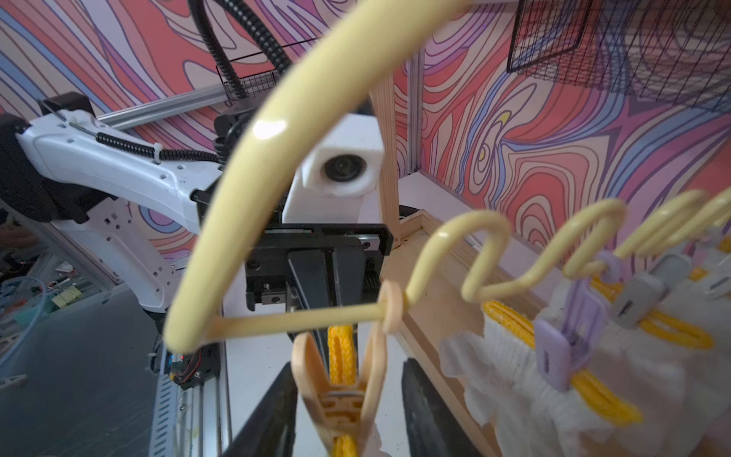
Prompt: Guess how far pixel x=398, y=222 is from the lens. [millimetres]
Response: 623 mm

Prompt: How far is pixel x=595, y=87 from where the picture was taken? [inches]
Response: 17.3 in

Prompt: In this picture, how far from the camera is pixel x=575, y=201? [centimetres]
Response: 52.4 cm

